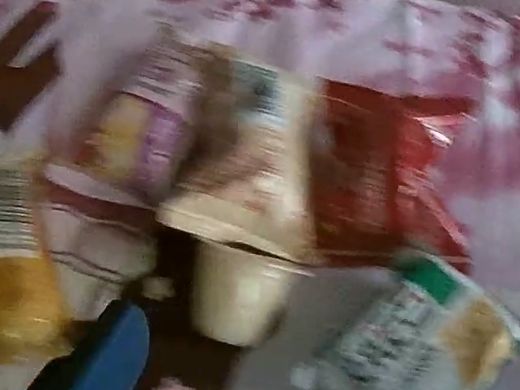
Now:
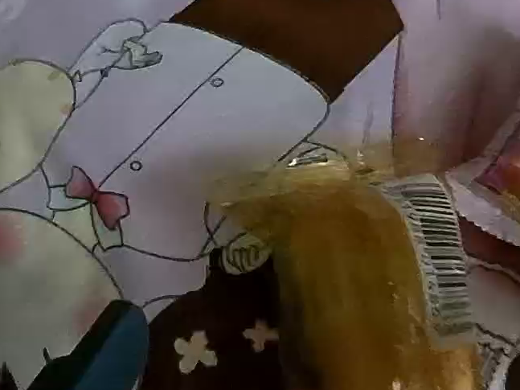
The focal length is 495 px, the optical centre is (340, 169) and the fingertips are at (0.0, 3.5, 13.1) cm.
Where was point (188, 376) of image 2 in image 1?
out of view
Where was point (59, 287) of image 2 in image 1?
out of view
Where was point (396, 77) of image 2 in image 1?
[51, 108]
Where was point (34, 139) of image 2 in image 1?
out of view
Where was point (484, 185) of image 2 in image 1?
[78, 163]
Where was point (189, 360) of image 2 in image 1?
out of view
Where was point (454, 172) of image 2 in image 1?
[57, 160]
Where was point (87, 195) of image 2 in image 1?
out of view
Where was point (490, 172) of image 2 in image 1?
[74, 152]
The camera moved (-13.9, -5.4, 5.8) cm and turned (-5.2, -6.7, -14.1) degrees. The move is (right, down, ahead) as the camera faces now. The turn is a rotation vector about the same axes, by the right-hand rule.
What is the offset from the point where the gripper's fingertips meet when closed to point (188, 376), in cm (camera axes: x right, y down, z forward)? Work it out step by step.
Same point in image 1: out of view, so can't triangulate
Estimated depth: about 13.6 cm
Right of the camera: about -4.6 cm
Down from the camera: about 6.3 cm
Offset = (right, down, depth) - fingertips = (-4.6, 6.3, 13.6) - (0.0, 3.5, 13.1) = (-4.6, 2.8, 0.5) cm
Between the fingers? no
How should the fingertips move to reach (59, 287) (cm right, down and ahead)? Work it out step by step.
Same point in image 1: out of view, so can't triangulate
Estimated depth: about 13.8 cm
Right of the camera: about -9.1 cm
Down from the camera: about 3.8 cm
Offset = (right, down, depth) - fingertips = (-9.1, 3.8, 13.8) - (0.0, 3.5, 13.1) = (-9.1, 0.3, 0.7) cm
Between the fingers? no
